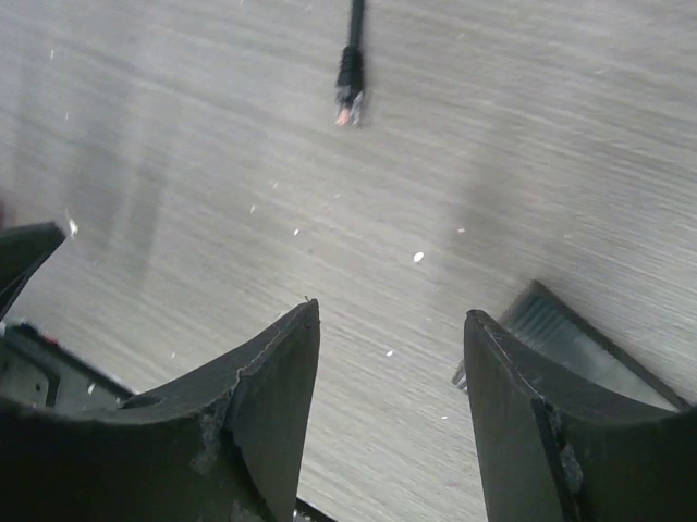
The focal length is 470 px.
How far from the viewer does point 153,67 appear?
0.33 metres

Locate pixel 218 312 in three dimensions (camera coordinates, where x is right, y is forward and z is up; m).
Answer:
(-0.089, 0.335, -0.036)

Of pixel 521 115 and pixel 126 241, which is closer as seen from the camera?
pixel 521 115

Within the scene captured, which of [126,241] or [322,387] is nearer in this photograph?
[322,387]

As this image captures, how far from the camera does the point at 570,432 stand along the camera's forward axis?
5.3 cm

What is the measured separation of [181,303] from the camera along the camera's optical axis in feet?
1.14

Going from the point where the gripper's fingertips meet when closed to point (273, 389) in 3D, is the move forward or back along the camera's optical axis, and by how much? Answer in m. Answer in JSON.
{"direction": "back", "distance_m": 0.051}

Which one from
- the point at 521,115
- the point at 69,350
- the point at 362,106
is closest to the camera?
the point at 521,115

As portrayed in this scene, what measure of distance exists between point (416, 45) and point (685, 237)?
0.17 metres

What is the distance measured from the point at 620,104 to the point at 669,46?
0.03 meters

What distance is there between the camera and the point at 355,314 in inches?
11.46

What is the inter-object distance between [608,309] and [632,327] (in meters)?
0.01

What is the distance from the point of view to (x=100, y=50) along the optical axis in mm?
348

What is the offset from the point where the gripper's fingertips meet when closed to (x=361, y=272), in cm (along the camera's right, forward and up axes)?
(-0.4, 13.6, 1.1)

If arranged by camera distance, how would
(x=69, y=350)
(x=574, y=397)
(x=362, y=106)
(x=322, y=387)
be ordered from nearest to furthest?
(x=574, y=397) → (x=362, y=106) → (x=322, y=387) → (x=69, y=350)

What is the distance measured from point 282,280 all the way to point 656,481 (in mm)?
278

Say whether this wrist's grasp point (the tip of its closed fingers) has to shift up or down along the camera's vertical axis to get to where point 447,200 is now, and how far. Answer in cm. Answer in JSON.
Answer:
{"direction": "up", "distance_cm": 5.1}

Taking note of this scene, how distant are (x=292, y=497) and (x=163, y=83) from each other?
11.72 inches

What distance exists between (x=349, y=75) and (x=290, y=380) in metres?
0.20

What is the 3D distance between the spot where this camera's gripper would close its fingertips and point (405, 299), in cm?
12.9

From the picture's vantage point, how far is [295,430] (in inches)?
4.62

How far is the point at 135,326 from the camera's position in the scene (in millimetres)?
370

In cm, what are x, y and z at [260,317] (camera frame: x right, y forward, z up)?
(-5.7, 32.1, -3.7)

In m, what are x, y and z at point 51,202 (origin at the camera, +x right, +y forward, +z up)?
(-0.230, 0.390, 0.046)

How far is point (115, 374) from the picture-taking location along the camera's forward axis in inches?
15.19

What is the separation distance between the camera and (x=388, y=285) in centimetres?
27.9

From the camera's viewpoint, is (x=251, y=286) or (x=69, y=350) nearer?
(x=251, y=286)
